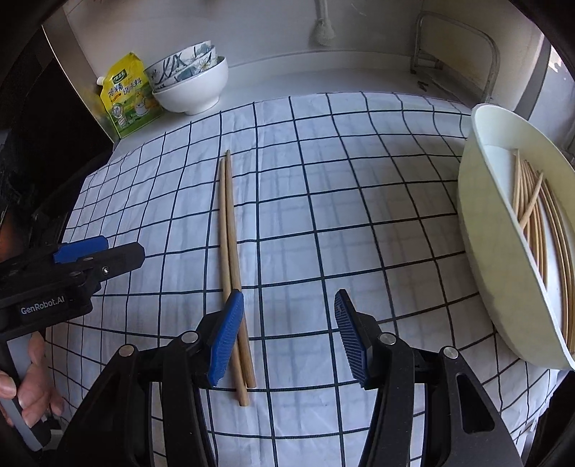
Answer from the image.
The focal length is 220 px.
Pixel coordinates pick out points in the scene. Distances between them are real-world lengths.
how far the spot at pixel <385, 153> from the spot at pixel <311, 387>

22.6 centimeters

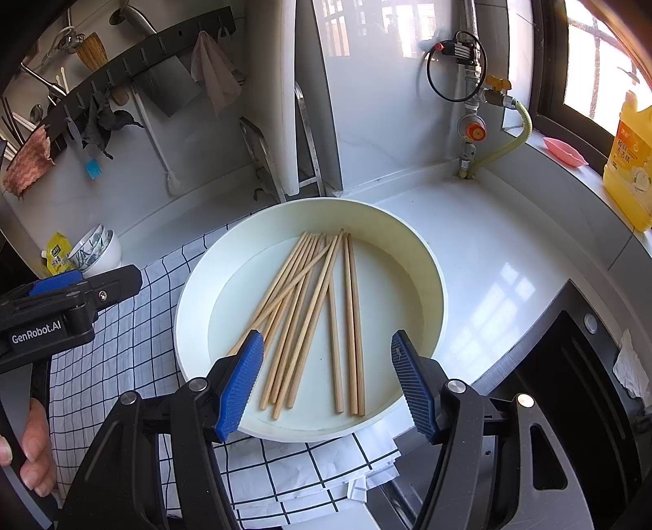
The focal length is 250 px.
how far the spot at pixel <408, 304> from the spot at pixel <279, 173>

25.2 centimeters

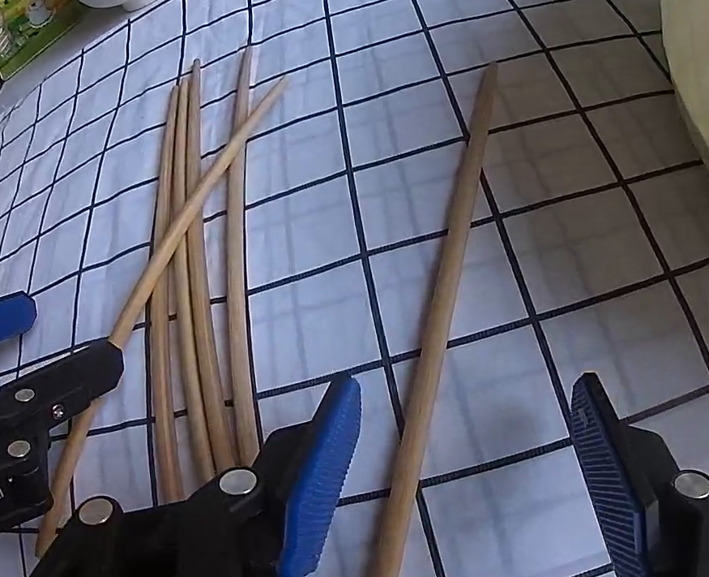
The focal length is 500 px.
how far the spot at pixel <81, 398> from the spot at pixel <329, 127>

14.4 centimeters

